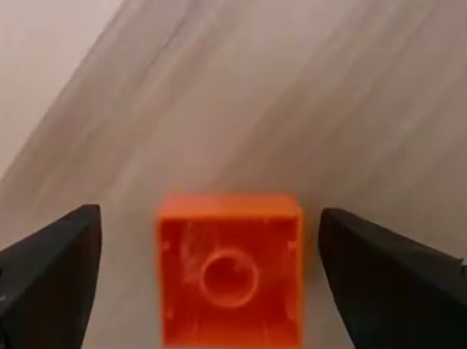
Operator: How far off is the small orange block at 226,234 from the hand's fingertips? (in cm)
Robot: 0.8
